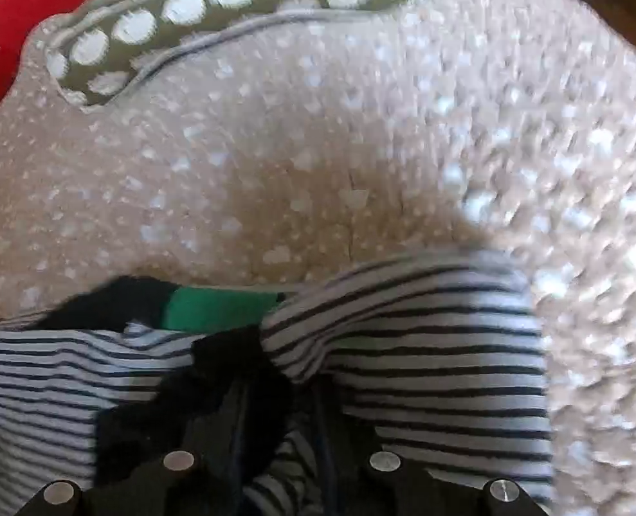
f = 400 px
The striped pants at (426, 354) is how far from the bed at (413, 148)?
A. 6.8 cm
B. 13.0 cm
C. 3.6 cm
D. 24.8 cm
B.
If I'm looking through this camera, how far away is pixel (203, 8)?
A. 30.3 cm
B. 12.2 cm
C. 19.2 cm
A.
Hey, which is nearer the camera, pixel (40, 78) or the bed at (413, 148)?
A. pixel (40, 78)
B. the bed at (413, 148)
B.
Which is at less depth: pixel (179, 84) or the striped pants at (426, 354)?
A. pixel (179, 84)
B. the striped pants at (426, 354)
B.
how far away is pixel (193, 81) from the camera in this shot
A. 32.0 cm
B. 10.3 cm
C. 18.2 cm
A.
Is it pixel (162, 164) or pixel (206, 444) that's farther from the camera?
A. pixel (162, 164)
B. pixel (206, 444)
A.
